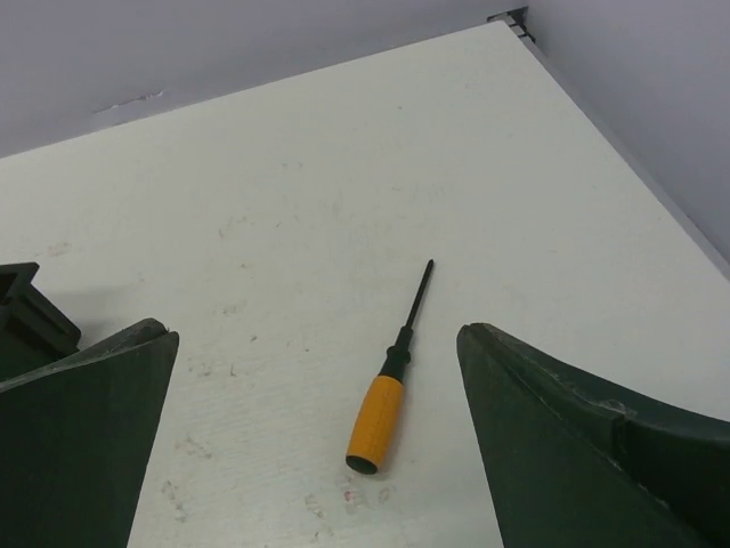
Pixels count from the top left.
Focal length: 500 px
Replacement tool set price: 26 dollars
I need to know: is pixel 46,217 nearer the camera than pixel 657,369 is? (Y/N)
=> N.
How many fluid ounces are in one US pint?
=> 16 fluid ounces
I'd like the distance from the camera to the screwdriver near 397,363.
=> Roughly 30.9 centimetres.
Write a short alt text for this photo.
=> A screwdriver with an orange and black handle lies on a scuffed white tabletop between two dark gripper fingers.
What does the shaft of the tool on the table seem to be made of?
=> The thin, dark shaft seems to be made of metal.
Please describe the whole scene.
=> A white tabletop with small marks and scuffs sits against pale walls. A screwdriver with an orange and black handle lies on it, and dark gripper fingers reach in from the lower left and right. Part of another dark object shows at the left edge.
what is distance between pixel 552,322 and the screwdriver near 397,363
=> Roughly 10.3 centimetres.
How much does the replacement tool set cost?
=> 26 dollars
